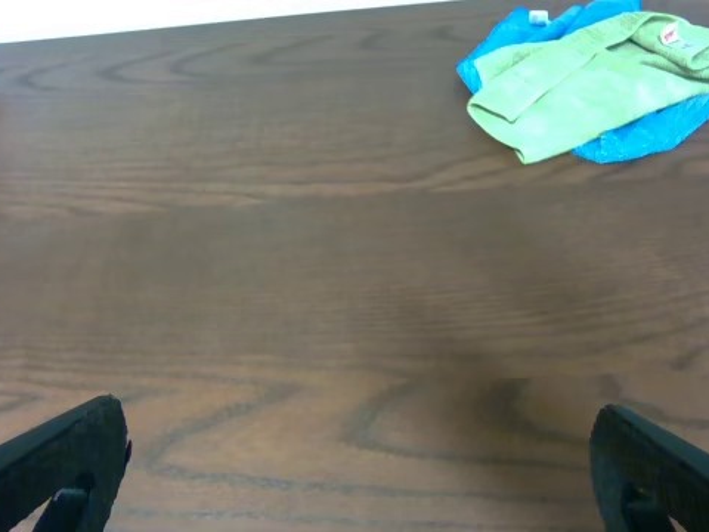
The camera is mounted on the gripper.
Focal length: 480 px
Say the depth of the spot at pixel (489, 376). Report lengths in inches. roughly 12.9in
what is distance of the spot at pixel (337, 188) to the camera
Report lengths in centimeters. roughly 44.3cm
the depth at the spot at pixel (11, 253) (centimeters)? roughly 43.3cm
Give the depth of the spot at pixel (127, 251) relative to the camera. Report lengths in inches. roughly 16.5in
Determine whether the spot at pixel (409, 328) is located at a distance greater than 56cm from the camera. no
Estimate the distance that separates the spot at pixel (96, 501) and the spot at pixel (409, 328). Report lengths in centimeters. roughly 28.1cm
